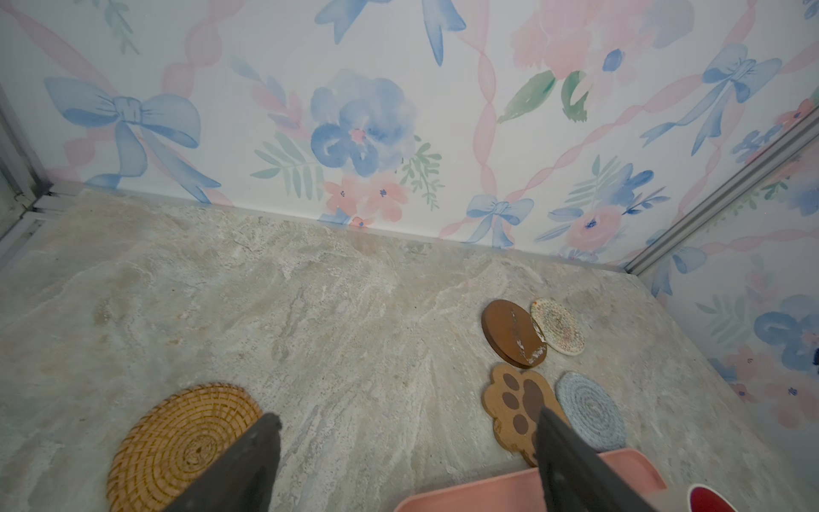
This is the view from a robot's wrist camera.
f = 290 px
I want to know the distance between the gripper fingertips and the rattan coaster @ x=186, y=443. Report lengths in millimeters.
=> 250 mm
